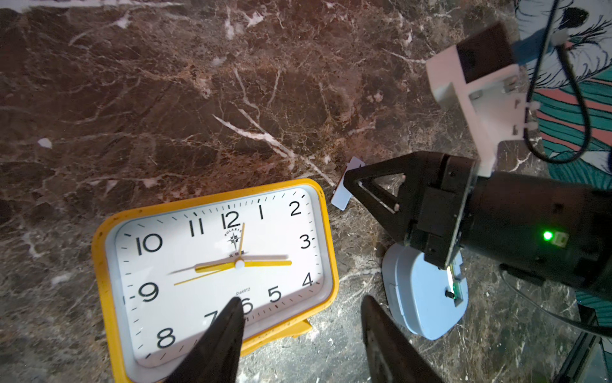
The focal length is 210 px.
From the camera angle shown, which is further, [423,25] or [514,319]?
[514,319]

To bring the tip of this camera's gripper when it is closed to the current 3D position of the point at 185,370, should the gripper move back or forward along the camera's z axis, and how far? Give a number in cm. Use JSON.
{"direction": "back", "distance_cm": 3.6}

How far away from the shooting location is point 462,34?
1.195 ft

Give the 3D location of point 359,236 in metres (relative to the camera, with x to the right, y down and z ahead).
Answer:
(0.066, 0.053, 0.238)

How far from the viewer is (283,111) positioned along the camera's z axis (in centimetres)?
21.0

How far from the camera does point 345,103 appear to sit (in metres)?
0.243

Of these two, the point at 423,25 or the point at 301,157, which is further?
the point at 423,25

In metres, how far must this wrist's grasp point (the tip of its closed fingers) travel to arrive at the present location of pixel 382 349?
0.036

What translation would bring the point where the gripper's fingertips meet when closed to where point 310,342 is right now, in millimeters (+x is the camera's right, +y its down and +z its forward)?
(10, 89, 108)

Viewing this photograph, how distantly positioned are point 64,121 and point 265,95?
0.469ft

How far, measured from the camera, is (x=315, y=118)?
0.737 feet

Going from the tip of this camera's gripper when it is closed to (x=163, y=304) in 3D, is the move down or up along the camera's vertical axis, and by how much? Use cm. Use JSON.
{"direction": "down", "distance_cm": 1.8}

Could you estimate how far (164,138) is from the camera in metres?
0.165

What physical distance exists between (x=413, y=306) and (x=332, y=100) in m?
0.217

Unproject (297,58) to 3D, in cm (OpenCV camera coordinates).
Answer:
(-0.2, -12.2, 22.1)

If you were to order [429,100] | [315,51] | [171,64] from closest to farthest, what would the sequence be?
[171,64] < [315,51] < [429,100]

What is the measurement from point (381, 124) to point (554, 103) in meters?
0.543

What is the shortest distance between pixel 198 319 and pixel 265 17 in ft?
0.812

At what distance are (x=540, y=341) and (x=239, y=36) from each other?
2.190ft

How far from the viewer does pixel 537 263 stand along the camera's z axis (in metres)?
0.110

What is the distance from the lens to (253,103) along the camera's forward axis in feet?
0.647

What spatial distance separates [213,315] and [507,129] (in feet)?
0.714

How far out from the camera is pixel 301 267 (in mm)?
174

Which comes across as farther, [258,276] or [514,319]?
[514,319]

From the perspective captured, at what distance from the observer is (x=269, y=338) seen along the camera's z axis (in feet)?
0.483

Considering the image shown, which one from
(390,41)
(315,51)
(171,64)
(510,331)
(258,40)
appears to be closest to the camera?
(171,64)

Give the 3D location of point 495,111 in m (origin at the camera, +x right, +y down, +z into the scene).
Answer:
(0.120, -0.043, 0.132)
